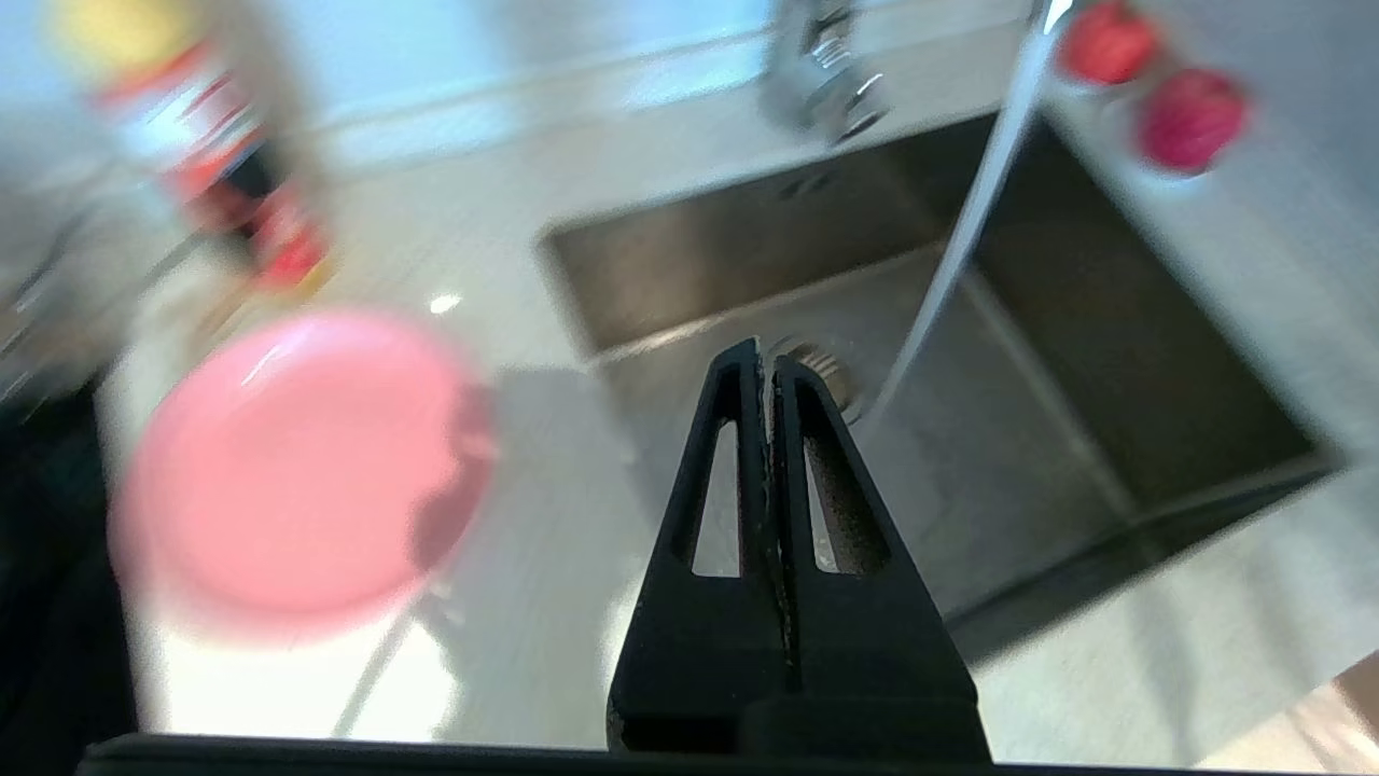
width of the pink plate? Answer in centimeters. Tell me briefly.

Maybe 19.5 cm.

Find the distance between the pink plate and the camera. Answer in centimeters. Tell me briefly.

It's 43.3 cm away.

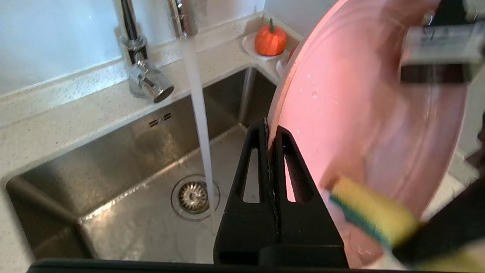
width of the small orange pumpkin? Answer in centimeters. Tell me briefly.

Maybe 8.3 cm.

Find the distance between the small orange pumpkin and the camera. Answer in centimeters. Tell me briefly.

It's 57.4 cm away.

